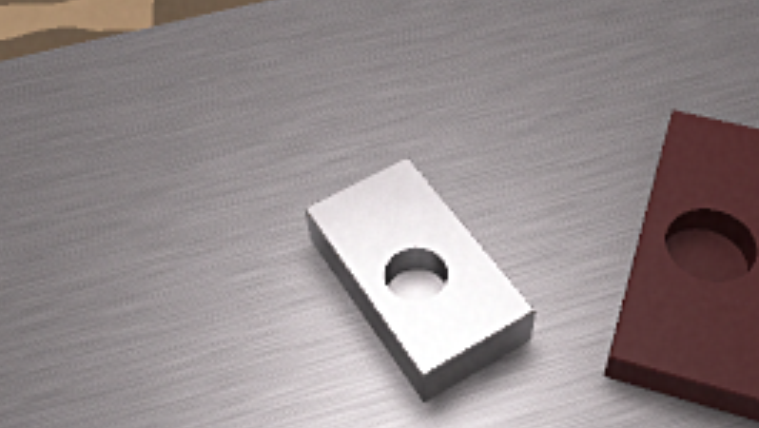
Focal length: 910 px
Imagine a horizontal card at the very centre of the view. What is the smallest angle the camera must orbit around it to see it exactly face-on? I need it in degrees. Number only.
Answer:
37
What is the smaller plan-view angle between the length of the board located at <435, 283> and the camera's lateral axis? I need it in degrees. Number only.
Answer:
59
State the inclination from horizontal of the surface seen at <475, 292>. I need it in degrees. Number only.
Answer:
0
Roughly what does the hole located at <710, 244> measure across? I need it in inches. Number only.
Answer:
1
